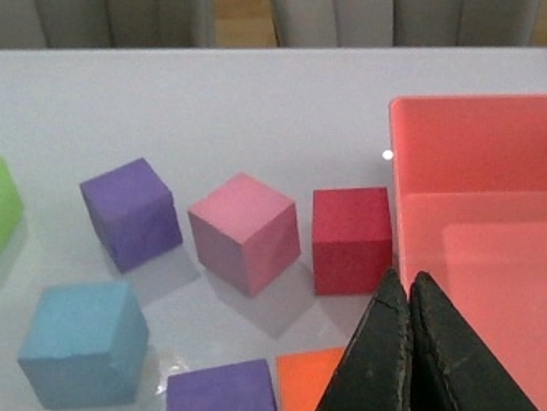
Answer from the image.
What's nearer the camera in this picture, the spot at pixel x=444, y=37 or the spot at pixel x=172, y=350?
The spot at pixel x=172, y=350

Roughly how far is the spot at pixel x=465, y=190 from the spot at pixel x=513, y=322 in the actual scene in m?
0.150 m

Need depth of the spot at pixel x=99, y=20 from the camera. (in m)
1.280 m

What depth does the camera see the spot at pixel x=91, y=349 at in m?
0.439 m

